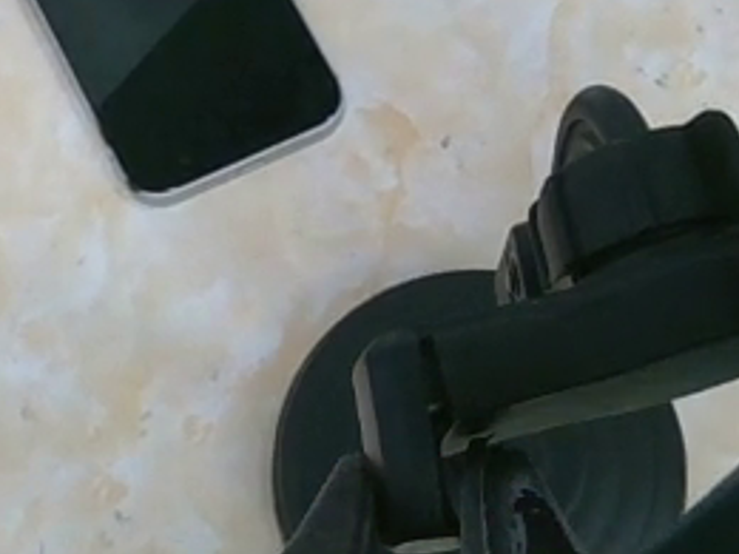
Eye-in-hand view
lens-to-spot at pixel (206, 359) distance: 14 inches
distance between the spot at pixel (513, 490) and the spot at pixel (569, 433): 8 inches
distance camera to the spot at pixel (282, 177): 15 inches
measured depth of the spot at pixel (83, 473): 13 inches
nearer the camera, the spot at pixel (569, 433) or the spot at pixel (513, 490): the spot at pixel (513, 490)
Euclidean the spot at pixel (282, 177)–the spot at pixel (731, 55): 6 inches
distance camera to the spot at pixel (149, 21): 15 inches
